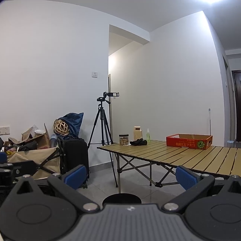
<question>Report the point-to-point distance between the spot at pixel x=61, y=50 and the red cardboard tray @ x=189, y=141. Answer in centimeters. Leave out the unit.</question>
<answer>186</answer>
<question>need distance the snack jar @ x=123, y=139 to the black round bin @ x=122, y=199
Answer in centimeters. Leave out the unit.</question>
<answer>55</answer>
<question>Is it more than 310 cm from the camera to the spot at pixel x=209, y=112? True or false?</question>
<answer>False</answer>
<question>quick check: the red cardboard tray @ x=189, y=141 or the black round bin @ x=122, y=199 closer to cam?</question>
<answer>black round bin</answer>
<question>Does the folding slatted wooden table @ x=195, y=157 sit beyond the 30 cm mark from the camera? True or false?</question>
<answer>True</answer>
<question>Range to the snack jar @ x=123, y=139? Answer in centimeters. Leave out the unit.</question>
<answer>120</answer>
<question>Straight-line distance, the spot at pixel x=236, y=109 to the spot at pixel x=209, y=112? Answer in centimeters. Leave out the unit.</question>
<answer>233</answer>
